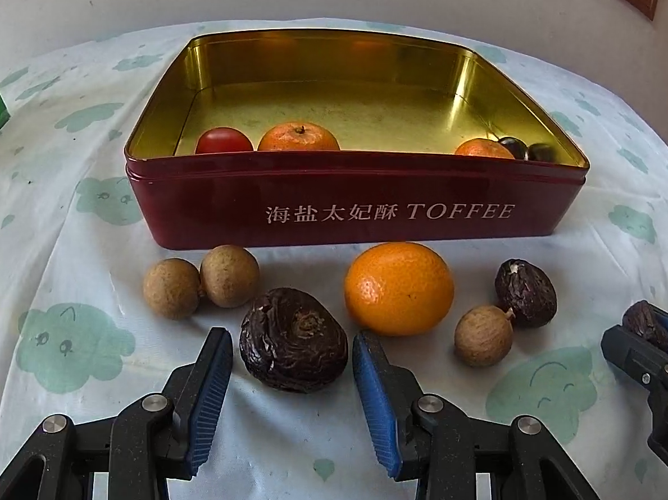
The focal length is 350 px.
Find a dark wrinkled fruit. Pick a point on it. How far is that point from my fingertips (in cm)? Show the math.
Where the fingertips would meet: at (291, 337), depth ≈ 13.1 cm
Dark wrinkled fruit: at (293, 344), depth ≈ 10.3 cm
Forward = object depth − fingertip depth = 10.3 − 13.1 = -2.8 cm
Right of the fingertips ≈ 0.1 cm
Down from the fingertips ≈ -0.5 cm
Straight-line distance = √(forward² + right² + down²) = √((-2.8)² + 0.1² + (-0.5)²) = 2.8 cm
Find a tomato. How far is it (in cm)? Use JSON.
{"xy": [221, 140], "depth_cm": 17.0}
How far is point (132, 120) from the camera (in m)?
0.24
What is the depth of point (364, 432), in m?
0.11
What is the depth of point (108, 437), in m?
0.07
